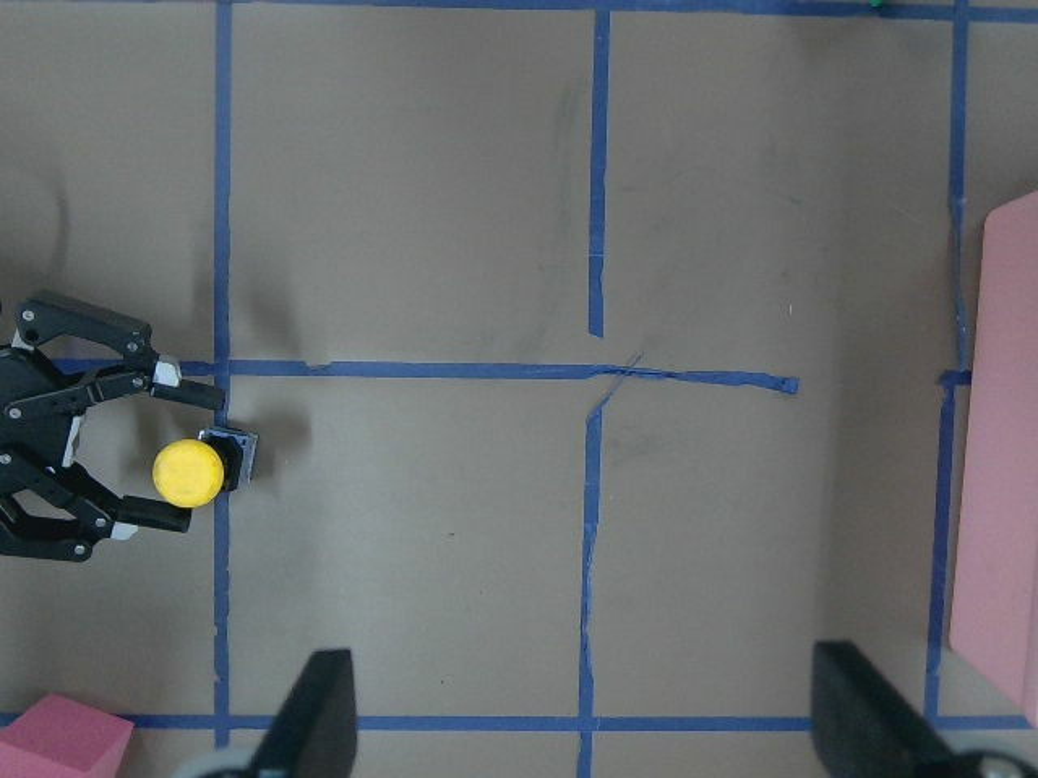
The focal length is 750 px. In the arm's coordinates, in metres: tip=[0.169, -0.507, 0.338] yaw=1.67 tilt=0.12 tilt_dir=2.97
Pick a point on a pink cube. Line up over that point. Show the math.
Pink cube: pixel (62, 738)
Where the gripper would land: (530, 485)
Gap right in the picture ~ -0.291 m
Gap up in the picture ~ -0.146 m
Picture right, in the arm's axes = (cos(yaw), sin(yaw)) = (cos(1.67), sin(1.67)) = (-0.099, 0.995)
Picture up, in the arm's axes = (-sin(yaw), cos(yaw)) = (-0.995, -0.099)
Move = gap right * picture right + gap up * picture up = -0.291 * (-0.099, 0.995) + (-0.146) * (-0.995, -0.099) = (0.174, -0.275) m
New position = tip + move = (0.169, -0.507) + (0.174, -0.275) = (0.343, -0.782) m
Distance to move = sqrt(0.174**2 + (-0.275)**2) = 0.325 m
Lined up to begin with (within 0.02 m)? 0.325 >= 0.02, so no
